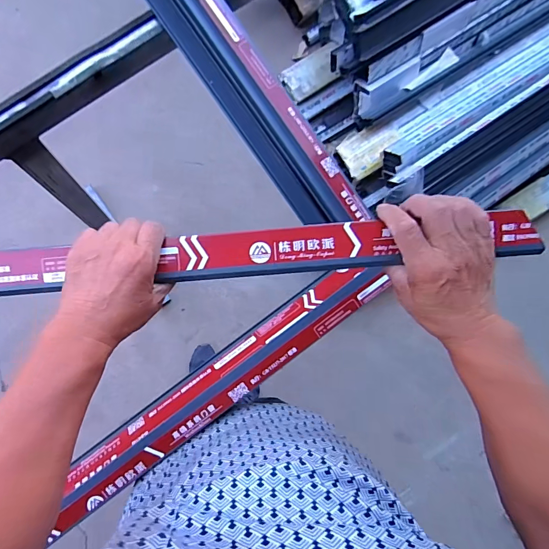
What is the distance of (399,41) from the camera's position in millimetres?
1312

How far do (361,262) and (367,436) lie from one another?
53.37 inches

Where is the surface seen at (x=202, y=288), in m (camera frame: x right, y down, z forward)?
(-0.275, 0.060, 1.348)

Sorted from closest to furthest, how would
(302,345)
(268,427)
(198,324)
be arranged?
(268,427) < (302,345) < (198,324)

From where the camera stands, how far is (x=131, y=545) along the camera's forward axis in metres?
0.211

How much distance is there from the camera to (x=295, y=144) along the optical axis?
557 mm

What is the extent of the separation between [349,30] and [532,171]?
0.786m

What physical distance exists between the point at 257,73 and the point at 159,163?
0.912 metres

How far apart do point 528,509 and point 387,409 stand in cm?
123.2

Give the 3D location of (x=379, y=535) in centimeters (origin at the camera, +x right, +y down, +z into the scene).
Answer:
(7.3, 18.5, 25.1)

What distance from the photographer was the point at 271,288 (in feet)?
4.558

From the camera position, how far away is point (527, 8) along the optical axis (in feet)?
4.960

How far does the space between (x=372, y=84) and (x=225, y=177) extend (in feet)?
1.890

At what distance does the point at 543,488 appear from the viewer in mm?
345

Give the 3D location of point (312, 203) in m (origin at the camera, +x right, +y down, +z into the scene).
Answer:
(0.051, -0.099, 0.576)

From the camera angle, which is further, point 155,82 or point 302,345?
point 155,82

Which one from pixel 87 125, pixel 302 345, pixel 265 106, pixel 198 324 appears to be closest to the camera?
pixel 302 345

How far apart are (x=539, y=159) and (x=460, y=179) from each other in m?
0.302

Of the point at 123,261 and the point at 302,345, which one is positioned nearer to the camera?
the point at 123,261

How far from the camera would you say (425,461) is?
150.7cm

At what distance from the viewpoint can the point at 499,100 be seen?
1393 mm

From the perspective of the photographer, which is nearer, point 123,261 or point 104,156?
point 123,261

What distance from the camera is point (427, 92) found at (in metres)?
1.445
